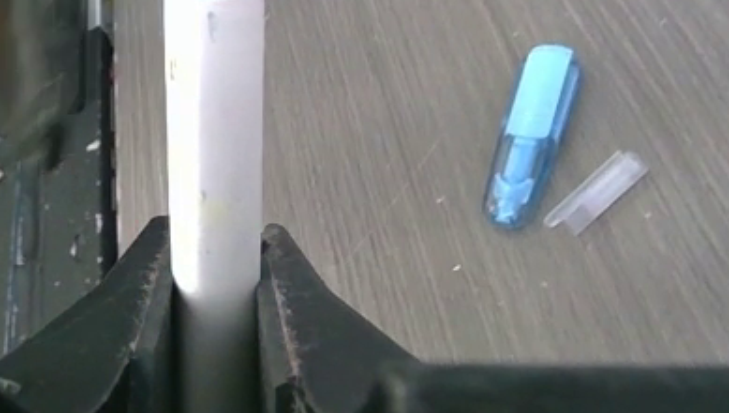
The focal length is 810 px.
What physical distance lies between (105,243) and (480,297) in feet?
0.691

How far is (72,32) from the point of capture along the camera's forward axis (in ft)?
0.396

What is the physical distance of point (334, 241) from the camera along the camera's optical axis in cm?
39.0

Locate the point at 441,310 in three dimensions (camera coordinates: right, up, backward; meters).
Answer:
(0.031, -0.043, -0.356)

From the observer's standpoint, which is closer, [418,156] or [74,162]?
[418,156]

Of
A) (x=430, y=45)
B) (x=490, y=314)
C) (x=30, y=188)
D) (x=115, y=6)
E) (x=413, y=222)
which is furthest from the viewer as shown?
(x=115, y=6)

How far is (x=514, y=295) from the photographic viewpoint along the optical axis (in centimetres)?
34.9

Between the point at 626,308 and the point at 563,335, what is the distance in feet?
0.084

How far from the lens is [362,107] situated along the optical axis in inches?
16.55

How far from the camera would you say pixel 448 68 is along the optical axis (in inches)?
16.27

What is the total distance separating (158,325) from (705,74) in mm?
325

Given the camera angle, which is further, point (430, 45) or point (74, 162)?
point (74, 162)

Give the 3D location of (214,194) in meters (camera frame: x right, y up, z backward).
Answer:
(-0.019, 0.002, -0.102)

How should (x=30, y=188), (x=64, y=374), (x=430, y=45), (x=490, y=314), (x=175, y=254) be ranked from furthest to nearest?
(x=30, y=188), (x=430, y=45), (x=490, y=314), (x=175, y=254), (x=64, y=374)

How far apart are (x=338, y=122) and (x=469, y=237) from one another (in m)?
0.097

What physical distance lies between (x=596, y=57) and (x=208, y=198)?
318mm

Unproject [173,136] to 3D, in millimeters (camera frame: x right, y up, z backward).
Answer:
(-24, 9, -101)

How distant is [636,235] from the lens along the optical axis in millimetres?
344

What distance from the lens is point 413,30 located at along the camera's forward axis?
1.419 feet

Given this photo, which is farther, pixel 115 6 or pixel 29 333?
pixel 115 6

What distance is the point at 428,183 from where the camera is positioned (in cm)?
38.7

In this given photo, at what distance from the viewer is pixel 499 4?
0.420 metres

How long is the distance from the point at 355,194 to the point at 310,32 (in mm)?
114
